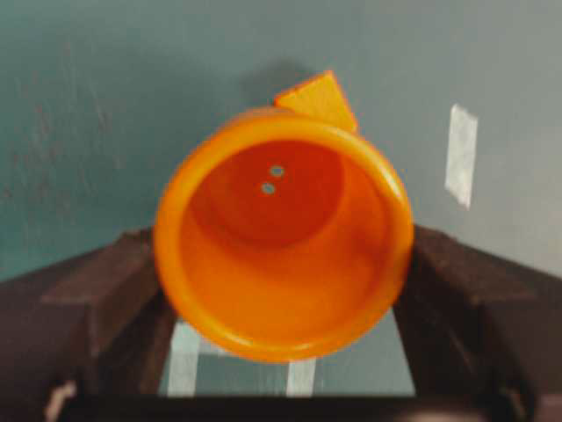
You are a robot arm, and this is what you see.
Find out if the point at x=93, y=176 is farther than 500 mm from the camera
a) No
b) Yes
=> a)
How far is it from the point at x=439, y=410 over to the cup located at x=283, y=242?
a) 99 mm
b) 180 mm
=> a)
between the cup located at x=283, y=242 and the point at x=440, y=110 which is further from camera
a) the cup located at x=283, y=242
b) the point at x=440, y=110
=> b)
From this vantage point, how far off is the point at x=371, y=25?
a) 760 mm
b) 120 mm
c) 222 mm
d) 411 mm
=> c)
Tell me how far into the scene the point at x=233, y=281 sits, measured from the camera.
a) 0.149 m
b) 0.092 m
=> a)
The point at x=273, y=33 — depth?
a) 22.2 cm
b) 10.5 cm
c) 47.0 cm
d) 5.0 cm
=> a)
